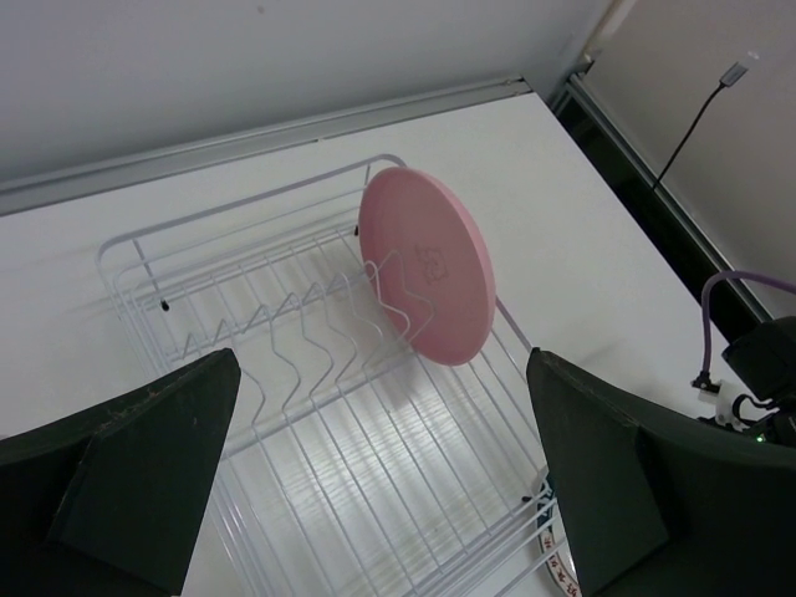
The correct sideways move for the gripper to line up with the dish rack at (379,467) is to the left.
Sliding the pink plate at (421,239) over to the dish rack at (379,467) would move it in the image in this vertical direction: down.
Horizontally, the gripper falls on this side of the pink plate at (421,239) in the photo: left
